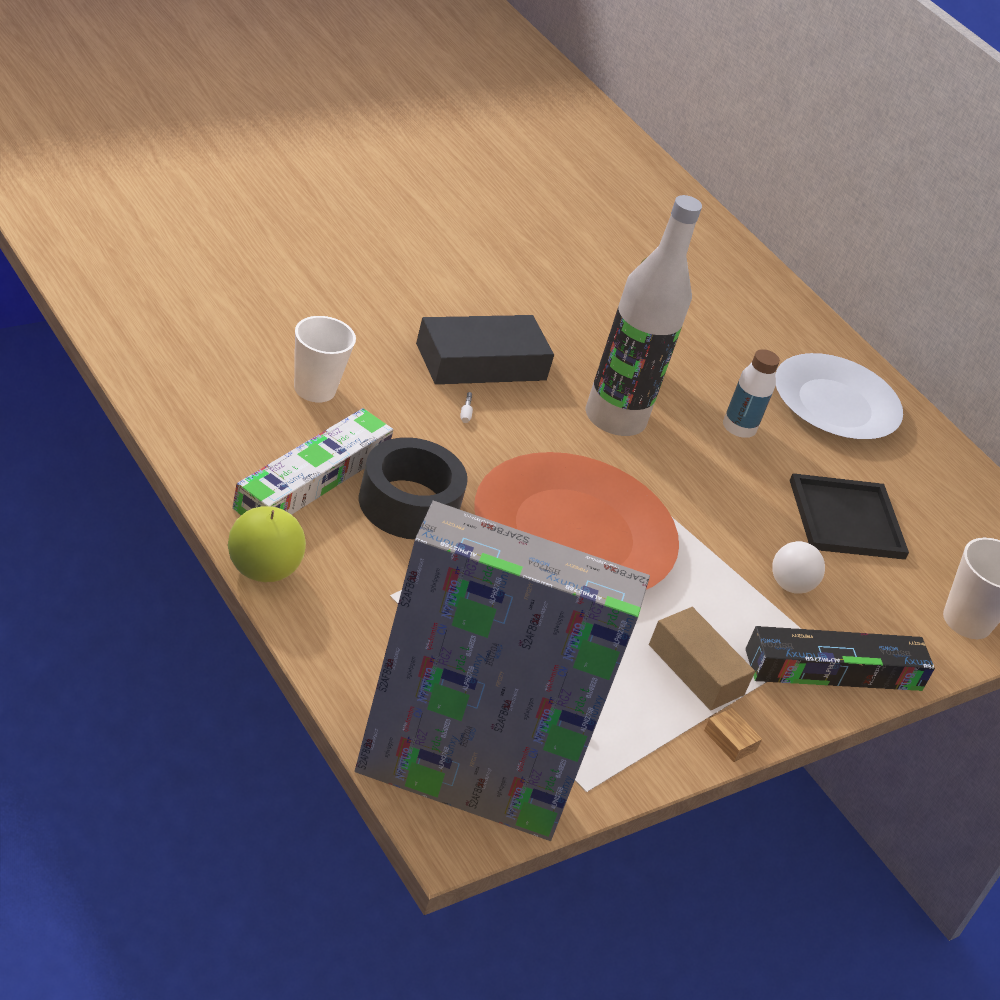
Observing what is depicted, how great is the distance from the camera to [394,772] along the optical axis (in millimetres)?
1623

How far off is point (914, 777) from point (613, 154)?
98.0 cm

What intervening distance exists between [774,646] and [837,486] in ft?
1.132

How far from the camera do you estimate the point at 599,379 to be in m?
2.075

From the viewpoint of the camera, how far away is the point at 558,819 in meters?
1.607

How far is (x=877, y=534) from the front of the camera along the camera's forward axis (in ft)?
6.763

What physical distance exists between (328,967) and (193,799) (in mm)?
305

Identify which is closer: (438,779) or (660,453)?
(438,779)

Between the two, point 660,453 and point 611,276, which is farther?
point 611,276

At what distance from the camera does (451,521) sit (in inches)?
57.87

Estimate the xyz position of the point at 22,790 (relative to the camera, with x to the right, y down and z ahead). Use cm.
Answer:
(-62.2, 37.9, 232.7)

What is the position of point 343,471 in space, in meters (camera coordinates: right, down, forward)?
(-0.168, -0.031, 1.914)

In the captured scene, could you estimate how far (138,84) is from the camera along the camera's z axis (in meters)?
2.439

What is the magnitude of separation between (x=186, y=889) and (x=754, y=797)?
0.839 m

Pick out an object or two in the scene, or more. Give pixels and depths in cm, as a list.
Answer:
- box (839,658): 183.8 cm

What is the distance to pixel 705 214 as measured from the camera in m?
2.516

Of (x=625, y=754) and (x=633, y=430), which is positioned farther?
(x=633, y=430)

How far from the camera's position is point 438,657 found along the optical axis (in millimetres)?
1519
